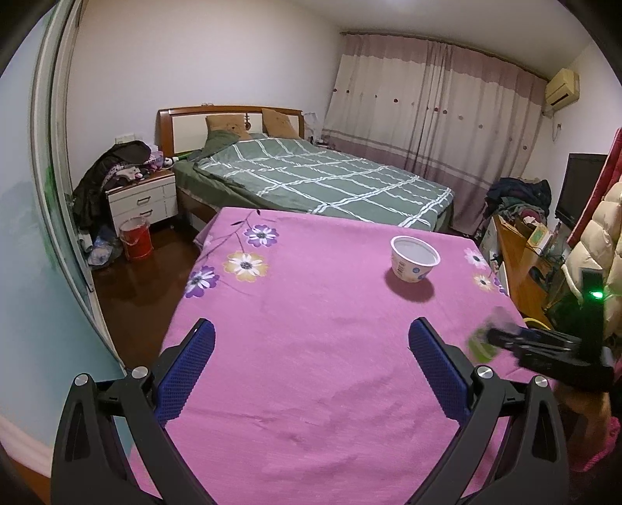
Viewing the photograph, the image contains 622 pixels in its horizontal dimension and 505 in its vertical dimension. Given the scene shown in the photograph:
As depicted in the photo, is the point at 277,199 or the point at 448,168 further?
the point at 448,168

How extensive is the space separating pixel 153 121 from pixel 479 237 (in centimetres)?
367.3

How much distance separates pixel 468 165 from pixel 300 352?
10.226ft

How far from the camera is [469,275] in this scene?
1.427 feet

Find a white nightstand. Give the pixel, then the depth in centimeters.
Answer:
[142,202], 145.4 centimeters

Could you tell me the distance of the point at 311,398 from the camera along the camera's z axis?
0.208 m

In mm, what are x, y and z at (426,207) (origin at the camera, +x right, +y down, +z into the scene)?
(715, -295, 1302)

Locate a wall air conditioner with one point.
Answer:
(562, 86)

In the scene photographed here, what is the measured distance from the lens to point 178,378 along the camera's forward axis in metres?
0.071

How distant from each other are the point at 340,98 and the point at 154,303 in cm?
347.9

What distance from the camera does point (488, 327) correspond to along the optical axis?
205mm

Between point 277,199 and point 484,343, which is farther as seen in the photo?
point 277,199

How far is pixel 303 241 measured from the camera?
1.458 feet

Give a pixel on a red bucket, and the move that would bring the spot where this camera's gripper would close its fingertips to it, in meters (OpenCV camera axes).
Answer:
(135, 238), offset (-1.191, -0.159, 1.202)

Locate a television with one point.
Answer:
(579,187)

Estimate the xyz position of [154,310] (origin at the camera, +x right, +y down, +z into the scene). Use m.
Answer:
(-0.872, 0.307, 1.125)

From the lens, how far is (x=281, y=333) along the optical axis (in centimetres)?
27.6

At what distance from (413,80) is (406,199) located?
2.290 m

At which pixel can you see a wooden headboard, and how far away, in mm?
[227,110], 2001 mm

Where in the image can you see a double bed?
(311,183)

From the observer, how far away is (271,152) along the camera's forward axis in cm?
207.1

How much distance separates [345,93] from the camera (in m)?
2.905

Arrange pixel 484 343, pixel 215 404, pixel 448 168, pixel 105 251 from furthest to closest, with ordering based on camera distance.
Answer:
pixel 448 168 > pixel 105 251 > pixel 484 343 > pixel 215 404
